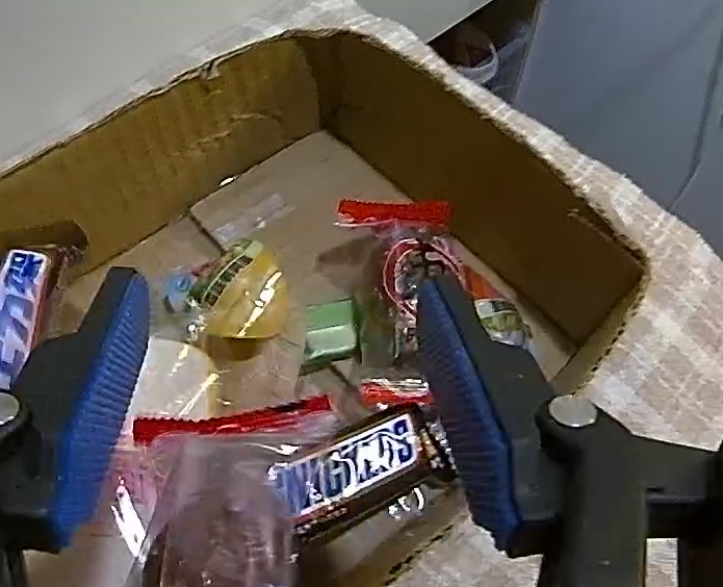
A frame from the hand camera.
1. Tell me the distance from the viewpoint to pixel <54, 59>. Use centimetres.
The range from the camera to pixel <54, 59> is 26.6 centimetres.
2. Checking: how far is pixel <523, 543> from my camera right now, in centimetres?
Relative to the camera, pixel <523, 543> sits at a depth of 7.6 centimetres.
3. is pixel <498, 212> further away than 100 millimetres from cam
Yes
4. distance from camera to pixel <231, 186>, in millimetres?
Seen from the camera, pixel <231, 186> lies at a depth of 268 millimetres.
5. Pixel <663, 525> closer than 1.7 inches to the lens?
No
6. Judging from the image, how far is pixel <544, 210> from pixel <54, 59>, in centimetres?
The direct distance between pixel <544, 210> and pixel <54, 59> works out to 23.1 centimetres.
